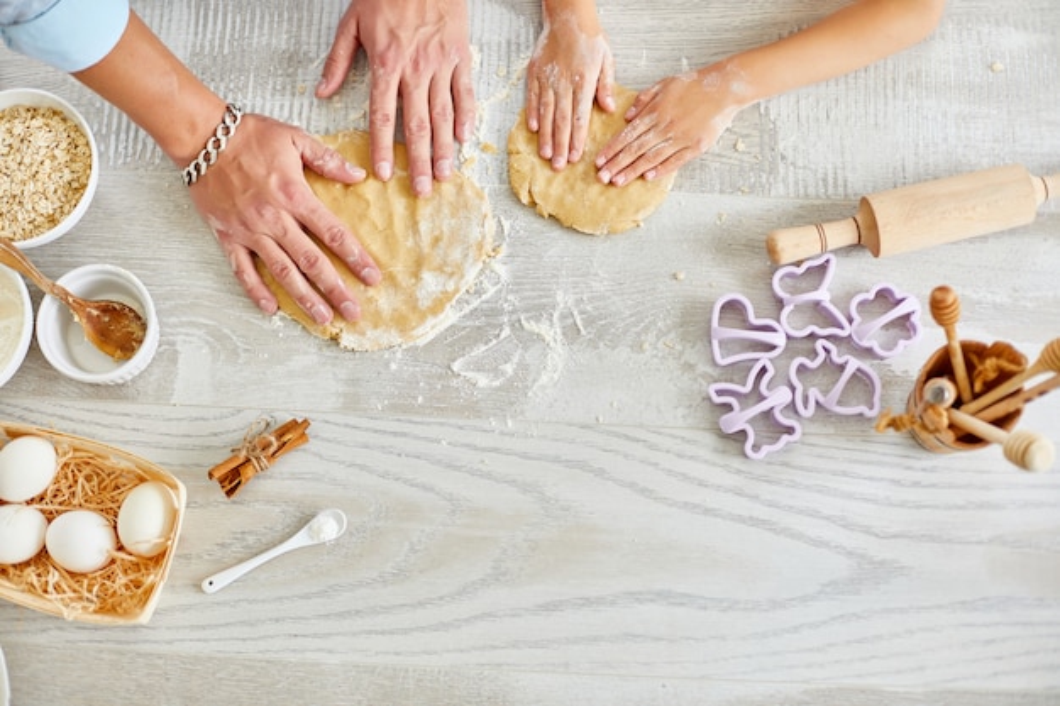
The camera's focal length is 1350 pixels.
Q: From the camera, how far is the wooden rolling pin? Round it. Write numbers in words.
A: one hundred ten centimetres
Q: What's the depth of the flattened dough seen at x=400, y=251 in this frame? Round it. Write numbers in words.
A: one hundred fourteen centimetres
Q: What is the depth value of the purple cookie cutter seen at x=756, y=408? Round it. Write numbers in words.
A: one hundred ten centimetres
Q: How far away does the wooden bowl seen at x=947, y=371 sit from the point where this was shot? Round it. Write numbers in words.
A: one hundred four centimetres
